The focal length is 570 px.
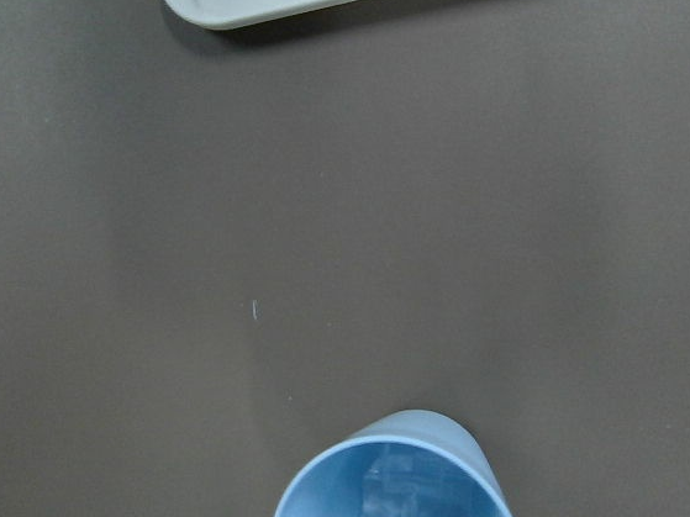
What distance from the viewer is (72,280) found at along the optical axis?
294 millimetres

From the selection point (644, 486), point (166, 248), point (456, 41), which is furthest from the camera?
point (166, 248)

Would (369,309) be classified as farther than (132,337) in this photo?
No

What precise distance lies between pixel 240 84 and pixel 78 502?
0.735ft

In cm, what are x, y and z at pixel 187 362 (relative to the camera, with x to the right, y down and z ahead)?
(-7.6, 5.0, 27.7)

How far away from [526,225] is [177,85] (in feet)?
0.595

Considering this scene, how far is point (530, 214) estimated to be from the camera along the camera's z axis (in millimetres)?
242

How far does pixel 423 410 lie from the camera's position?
0.249 metres

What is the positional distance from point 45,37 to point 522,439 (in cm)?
31.2

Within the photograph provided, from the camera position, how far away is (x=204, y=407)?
0.274m

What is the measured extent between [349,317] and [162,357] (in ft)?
0.317

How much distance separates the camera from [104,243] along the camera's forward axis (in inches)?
11.43

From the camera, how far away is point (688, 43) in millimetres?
230

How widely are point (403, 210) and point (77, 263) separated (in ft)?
0.558

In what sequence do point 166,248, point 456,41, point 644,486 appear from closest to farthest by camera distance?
point 644,486, point 456,41, point 166,248

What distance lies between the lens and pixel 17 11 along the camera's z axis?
0.309 m

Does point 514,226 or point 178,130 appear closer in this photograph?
point 514,226

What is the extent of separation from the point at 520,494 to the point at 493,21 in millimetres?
203

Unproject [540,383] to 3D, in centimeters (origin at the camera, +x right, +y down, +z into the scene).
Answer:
(8.1, 5.2, 23.9)

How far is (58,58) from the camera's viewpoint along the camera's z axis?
0.301 m

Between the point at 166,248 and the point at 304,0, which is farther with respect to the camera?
the point at 166,248

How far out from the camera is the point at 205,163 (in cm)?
27.9

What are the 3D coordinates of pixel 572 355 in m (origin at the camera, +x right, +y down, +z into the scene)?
(0.094, 0.040, 0.237)
